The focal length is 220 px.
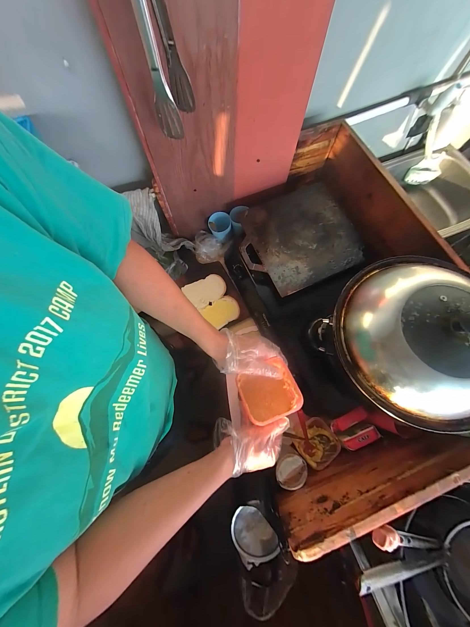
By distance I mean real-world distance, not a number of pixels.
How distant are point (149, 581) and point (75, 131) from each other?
126.6 cm

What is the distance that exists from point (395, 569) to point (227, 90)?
2.963 ft

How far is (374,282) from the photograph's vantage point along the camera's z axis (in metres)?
0.448

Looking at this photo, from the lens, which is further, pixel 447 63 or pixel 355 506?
pixel 447 63

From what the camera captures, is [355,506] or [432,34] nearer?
[355,506]

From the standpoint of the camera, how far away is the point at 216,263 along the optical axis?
75.1cm

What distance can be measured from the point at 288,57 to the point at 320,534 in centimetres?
81.8

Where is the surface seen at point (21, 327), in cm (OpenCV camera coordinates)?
(-16.5, 1.1, 16.6)

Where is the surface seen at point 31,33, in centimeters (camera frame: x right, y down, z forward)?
(-34.0, -46.6, 35.9)

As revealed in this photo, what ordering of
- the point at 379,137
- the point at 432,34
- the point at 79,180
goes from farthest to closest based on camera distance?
the point at 379,137 → the point at 432,34 → the point at 79,180

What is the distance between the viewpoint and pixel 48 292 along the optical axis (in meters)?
0.188

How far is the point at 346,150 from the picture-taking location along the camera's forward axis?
620mm

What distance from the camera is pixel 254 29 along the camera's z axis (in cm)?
33.9

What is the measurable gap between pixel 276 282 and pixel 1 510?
0.551 metres

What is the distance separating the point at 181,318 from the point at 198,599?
4.294ft

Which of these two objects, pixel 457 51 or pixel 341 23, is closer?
pixel 341 23

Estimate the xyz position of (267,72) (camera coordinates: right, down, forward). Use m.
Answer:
(0.062, -0.454, 0.405)

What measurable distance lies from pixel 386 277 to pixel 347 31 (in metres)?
0.587

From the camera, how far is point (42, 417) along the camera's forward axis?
0.187 m

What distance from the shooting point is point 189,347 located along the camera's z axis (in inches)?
49.41

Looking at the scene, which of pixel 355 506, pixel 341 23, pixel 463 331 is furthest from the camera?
pixel 341 23

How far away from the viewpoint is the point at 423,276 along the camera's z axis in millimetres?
413

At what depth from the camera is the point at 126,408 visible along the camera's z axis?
28.9 centimetres
